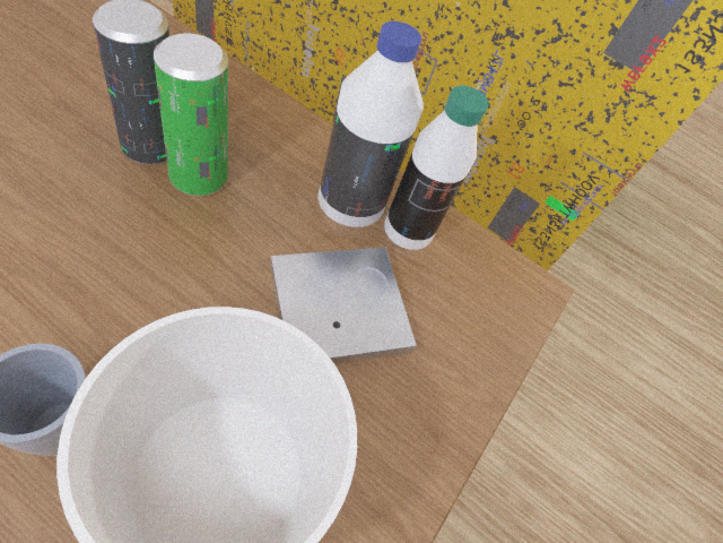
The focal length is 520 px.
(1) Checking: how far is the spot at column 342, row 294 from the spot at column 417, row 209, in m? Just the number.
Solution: 0.099
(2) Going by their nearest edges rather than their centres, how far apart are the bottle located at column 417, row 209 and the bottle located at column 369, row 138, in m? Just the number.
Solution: 0.005
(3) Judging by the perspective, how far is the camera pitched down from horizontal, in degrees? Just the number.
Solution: 54
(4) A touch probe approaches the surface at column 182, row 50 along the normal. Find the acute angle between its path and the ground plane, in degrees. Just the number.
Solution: 90
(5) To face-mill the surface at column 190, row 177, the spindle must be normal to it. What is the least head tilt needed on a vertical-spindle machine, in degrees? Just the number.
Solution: 90
